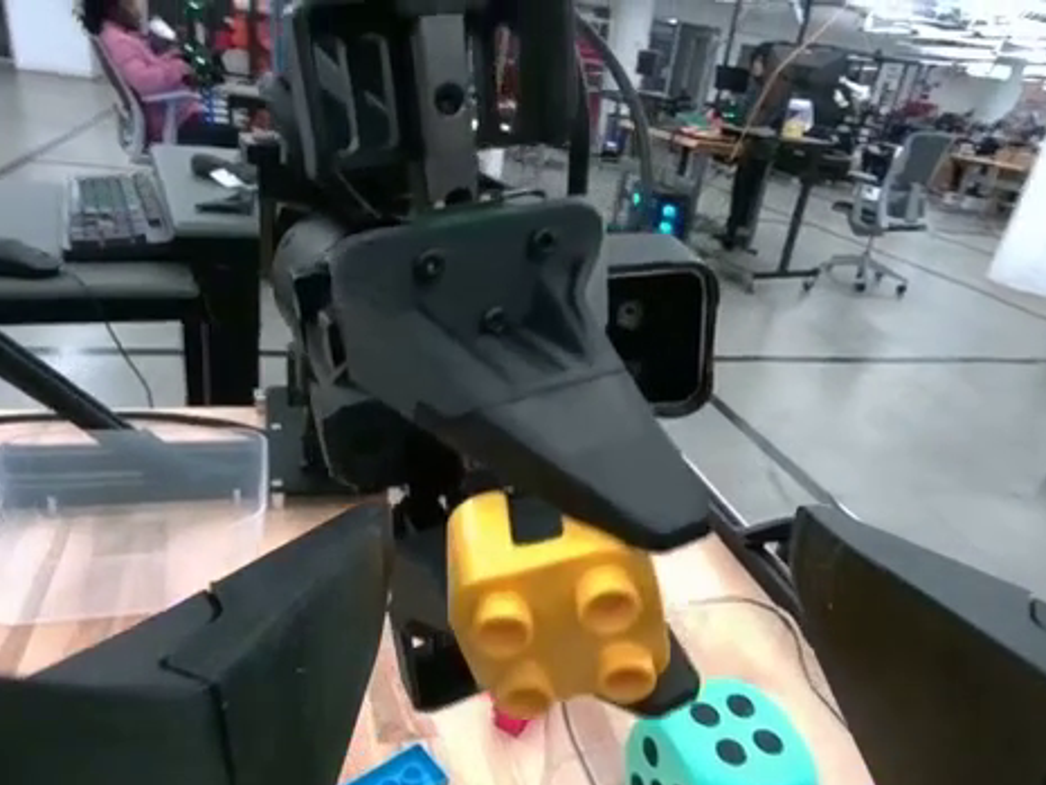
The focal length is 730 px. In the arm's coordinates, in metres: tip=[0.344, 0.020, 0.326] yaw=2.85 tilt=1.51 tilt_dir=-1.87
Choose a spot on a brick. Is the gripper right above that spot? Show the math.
Brick: at (549, 590)
Spot straight below the gripper: (597, 535)
Gap right in the image ≈ -0.006 m
Gap up in the image ≈ -0.005 m
Image right, in the arm's axes = (cos(yaw), sin(yaw)) = (cos(2.85), sin(2.85)) = (-0.958, 0.287)
Image up, in the arm's axes = (-sin(yaw), cos(yaw)) = (-0.287, -0.958)
Move = gap right · image right + gap up · image up = -0.006 · (-0.958, 0.287) + (-0.005) · (-0.287, -0.958) = (0.007, 0.003) m
Target = tip + move = (0.344, 0.020) + (0.007, 0.003) = (0.351, 0.023) m
Length of the move = √(0.007² + 0.003²) = 0.008 m
Lined up (within 0.02 m)? 0.008 < 0.02, so yes
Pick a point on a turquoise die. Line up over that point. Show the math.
Turquoise die: at (725, 747)
Spot straight below the gripper: (597, 535)
Gap right in the image ≈ 0.130 m
Gap up in the image ≈ 0.194 m (measured in the arm's xy plane; from this camera angle, the point appears below the landing spot)
Image right, in the arm's axes = (cos(yaw), sin(yaw)) = (cos(2.85), sin(2.85)) = (-0.958, 0.287)
Image up, in the arm's axes = (-sin(yaw), cos(yaw)) = (-0.287, -0.958)
Move = gap right · image right + gap up · image up = 0.130 · (-0.958, 0.287) + 0.194 · (-0.287, -0.958) = (-0.180, -0.149) m
Target = tip + move = (0.344, 0.020) + (-0.180, -0.149) = (0.164, -0.129) m
Length of the move = √((-0.180)² + (-0.149)²) = 0.234 m
Lined up already (within 0.02 m)? 0.234 ≥ 0.02, so no
